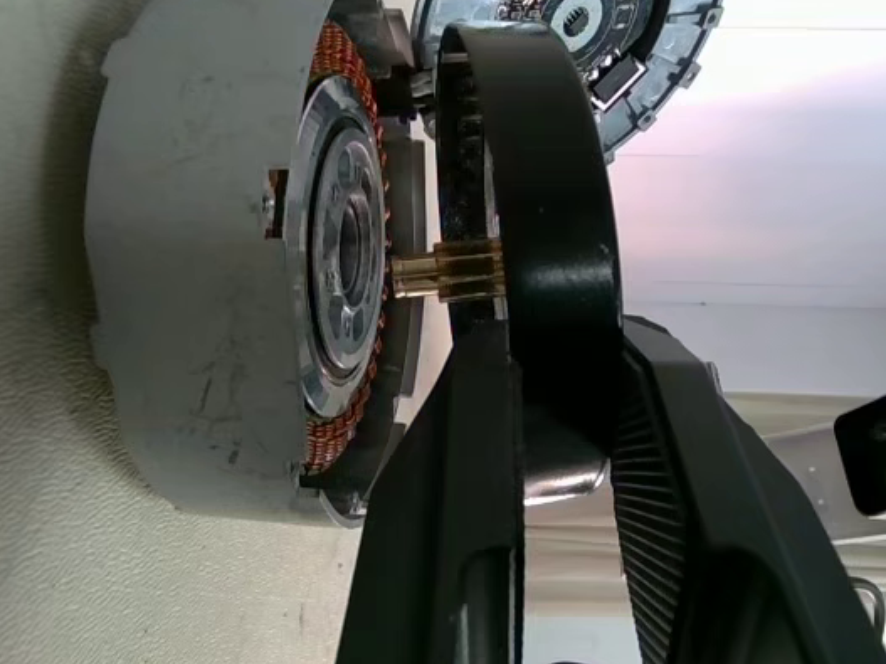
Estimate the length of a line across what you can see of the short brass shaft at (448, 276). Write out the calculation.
True size ≈ 1.1 cm
Opposite edges: (446, 242), (450, 301)
Size in pixels = sqrt((450 - 446)^2 + (301 - 242)^2) = 59 px
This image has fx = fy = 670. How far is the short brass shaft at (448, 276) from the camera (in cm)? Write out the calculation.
Depth = focal length * true size / size in pixels = 670 * 1.1 / 59 = 12.5 cm
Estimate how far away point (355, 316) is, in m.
0.109
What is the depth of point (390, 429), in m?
0.134
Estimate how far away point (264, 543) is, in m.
0.141
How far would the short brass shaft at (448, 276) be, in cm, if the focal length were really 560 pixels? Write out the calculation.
Depth = focal length * true size / size in pixels = 560 * 1.1 / 59 = 10.4 cm
